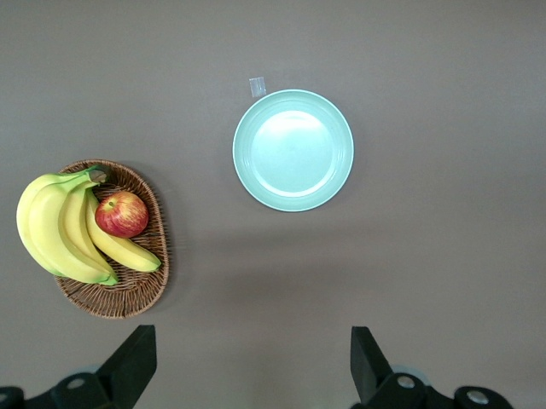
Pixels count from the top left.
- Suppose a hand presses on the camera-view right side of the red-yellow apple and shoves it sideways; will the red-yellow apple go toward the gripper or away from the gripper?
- away from the gripper
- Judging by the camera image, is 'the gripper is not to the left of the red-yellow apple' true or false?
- true
